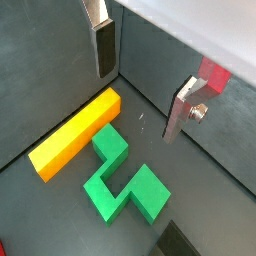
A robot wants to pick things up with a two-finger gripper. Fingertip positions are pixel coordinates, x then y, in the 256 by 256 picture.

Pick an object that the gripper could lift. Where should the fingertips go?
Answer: [[90, 215], [112, 189]]

